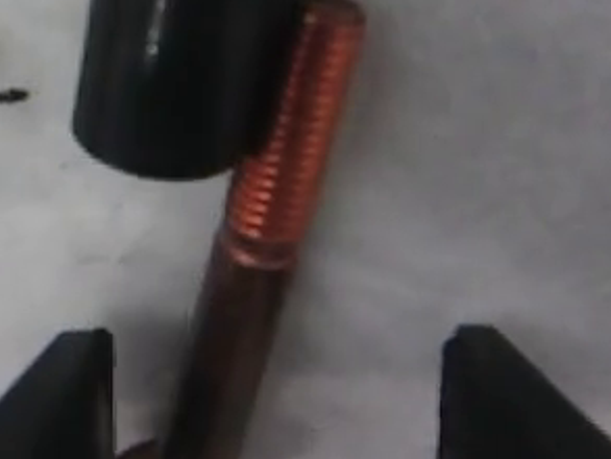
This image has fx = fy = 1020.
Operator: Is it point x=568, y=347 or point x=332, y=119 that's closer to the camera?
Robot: Point x=332, y=119.
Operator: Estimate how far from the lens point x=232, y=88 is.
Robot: Approx. 9.9 cm.
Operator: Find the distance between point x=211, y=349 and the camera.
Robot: Approx. 11.9 cm.
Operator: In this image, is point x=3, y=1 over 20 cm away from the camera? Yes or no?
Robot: No.
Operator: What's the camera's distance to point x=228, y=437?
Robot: Approx. 12.5 cm.
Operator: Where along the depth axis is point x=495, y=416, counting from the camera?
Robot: Approx. 10.4 cm.
